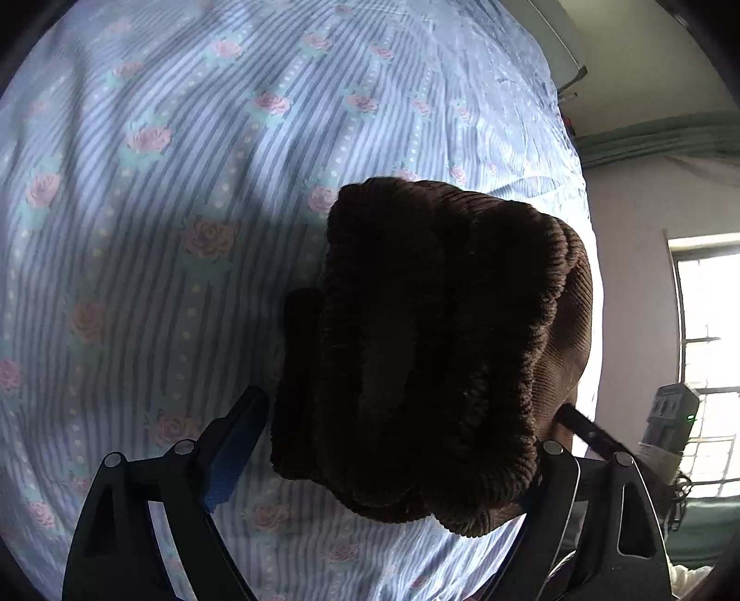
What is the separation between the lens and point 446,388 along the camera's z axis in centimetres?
7.2

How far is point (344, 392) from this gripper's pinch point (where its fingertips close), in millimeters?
45

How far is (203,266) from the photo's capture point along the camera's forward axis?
0.114 m

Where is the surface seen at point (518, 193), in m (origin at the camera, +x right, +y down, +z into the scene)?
(0.189, -0.153, 0.299)

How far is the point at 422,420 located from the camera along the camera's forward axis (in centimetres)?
7.5

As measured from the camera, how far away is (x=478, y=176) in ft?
0.798

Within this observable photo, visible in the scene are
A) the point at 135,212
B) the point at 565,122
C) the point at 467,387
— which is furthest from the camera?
the point at 565,122

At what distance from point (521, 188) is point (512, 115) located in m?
0.166

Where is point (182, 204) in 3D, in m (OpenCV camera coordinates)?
(-0.086, -0.052, 0.106)

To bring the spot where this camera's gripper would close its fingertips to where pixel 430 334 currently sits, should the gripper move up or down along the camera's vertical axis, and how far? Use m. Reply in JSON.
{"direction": "up", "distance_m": 0.029}

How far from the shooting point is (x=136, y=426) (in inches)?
3.62

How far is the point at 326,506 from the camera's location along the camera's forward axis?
0.146 m

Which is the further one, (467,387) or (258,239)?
(258,239)

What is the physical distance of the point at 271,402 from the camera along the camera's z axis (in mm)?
129

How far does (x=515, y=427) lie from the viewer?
0.062 meters

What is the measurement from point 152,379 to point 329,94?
198 mm

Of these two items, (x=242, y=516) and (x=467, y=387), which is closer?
(x=467, y=387)

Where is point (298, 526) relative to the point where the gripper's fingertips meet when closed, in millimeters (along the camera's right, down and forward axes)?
(-41, 92, 4)

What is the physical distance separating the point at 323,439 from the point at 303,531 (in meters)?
0.108

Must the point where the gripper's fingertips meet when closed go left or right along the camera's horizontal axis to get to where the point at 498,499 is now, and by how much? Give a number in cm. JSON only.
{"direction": "right", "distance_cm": 3.4}

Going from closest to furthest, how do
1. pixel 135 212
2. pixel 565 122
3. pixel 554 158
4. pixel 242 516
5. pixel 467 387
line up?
pixel 467 387, pixel 135 212, pixel 242 516, pixel 554 158, pixel 565 122

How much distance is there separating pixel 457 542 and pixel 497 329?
0.301m

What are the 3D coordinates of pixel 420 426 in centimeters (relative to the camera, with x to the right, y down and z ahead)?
(1.5, 3.1, 7.5)

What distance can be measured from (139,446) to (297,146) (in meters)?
0.178

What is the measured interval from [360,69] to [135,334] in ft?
0.779

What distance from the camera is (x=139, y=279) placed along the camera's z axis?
0.316 feet

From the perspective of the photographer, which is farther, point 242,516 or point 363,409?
point 242,516
